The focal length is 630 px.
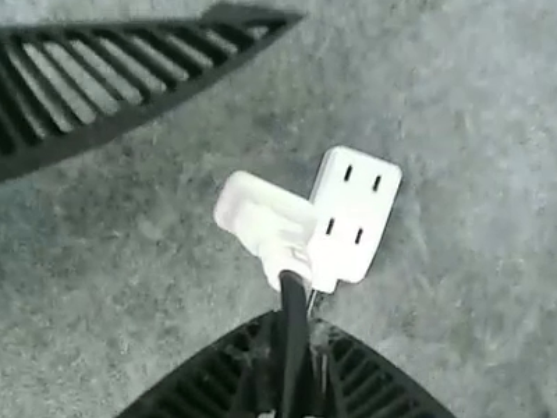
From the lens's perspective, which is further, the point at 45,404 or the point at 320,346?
the point at 45,404

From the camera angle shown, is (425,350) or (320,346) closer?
(320,346)

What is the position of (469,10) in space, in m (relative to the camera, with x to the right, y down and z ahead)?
(0.078, -0.081, 0.253)

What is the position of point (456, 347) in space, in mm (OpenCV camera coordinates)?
(79, 62, 272)

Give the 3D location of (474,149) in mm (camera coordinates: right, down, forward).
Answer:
(83, -25, 261)

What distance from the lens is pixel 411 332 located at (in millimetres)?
271

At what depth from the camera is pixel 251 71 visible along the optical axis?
257mm

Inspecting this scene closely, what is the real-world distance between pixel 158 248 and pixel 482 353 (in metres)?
0.149

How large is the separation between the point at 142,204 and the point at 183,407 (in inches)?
6.54

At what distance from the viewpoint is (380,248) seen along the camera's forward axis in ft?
0.874

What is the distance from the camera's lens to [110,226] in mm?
261

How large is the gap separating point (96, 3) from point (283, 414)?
0.192m

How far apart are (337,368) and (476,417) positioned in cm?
18.8

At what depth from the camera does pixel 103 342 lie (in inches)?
10.45

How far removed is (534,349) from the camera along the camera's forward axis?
273mm

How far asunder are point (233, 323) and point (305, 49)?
0.385 feet

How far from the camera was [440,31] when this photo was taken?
0.834 feet

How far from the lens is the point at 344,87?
0.258m

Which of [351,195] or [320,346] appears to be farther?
[351,195]

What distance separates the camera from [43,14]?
9.93 inches

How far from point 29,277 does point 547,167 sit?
0.219 m
